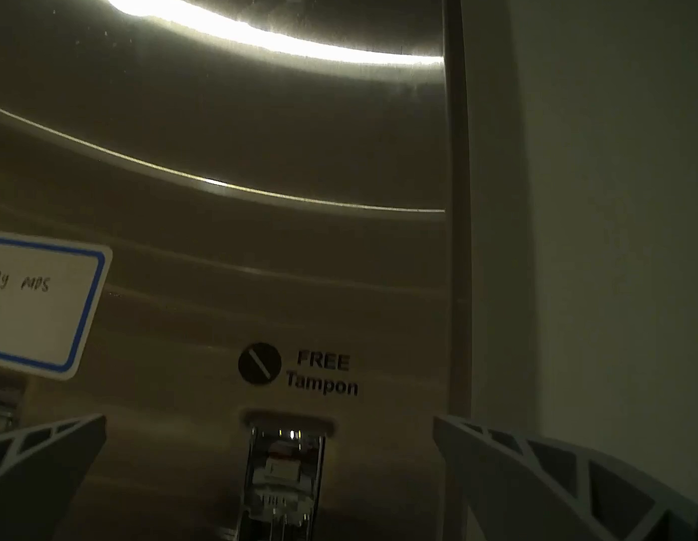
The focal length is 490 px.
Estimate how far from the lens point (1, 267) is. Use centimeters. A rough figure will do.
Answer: approx. 19 cm
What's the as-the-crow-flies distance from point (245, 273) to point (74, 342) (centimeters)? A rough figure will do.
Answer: approx. 7 cm
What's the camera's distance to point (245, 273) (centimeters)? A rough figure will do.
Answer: approx. 19 cm
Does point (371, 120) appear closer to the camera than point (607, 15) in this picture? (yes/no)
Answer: yes
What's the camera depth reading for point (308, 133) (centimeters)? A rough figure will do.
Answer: approx. 22 cm
